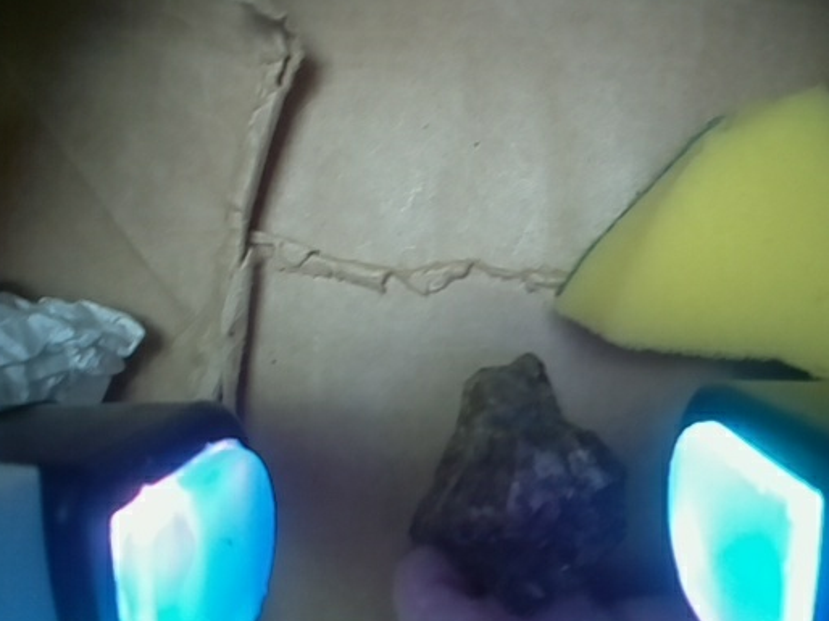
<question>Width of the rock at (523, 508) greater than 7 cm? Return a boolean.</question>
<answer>False</answer>
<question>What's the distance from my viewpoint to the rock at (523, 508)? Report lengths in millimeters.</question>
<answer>72 mm, roughly.</answer>
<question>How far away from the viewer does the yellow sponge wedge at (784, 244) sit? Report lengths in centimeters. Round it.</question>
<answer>Roughly 7 cm from the viewpoint.</answer>
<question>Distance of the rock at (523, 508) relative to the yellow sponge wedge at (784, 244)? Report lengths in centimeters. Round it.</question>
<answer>It's about 5 cm.</answer>
